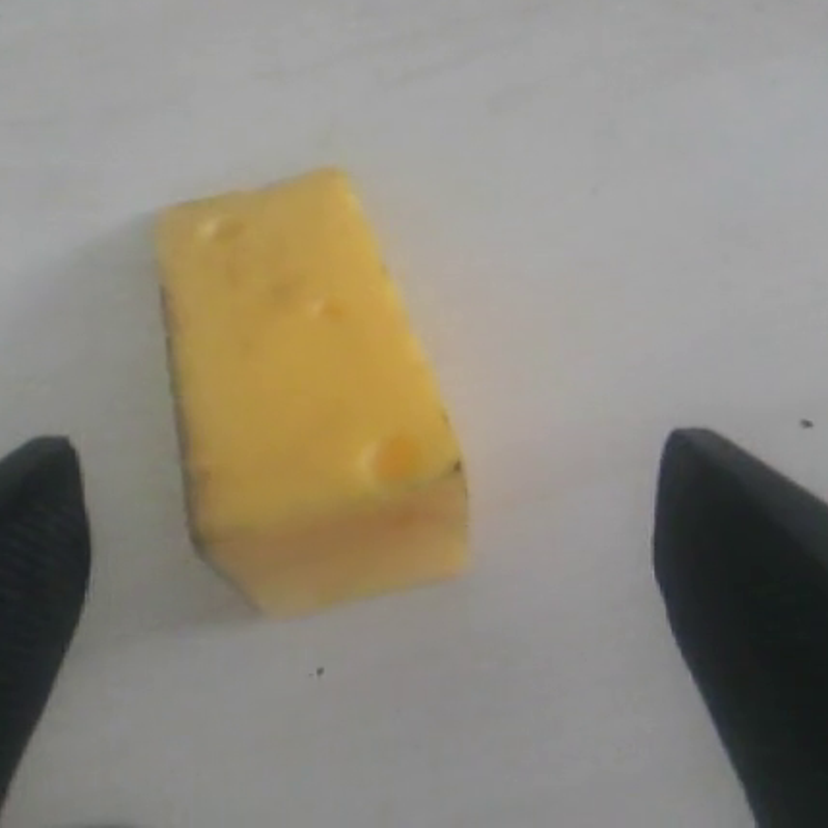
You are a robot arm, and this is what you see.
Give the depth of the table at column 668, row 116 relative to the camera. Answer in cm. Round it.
About 17 cm
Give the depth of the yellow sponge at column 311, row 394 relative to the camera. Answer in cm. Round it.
About 12 cm
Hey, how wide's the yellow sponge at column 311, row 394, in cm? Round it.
About 3 cm
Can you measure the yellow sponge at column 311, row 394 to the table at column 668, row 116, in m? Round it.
About 0.09 m
